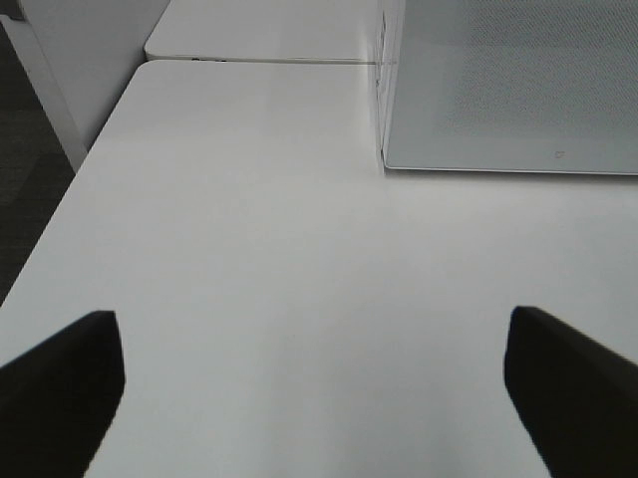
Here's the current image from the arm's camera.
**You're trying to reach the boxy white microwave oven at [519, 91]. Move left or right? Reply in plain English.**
Easy: right.

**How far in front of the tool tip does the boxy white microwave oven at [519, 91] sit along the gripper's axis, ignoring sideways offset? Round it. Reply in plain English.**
The boxy white microwave oven at [519, 91]: 33 cm.

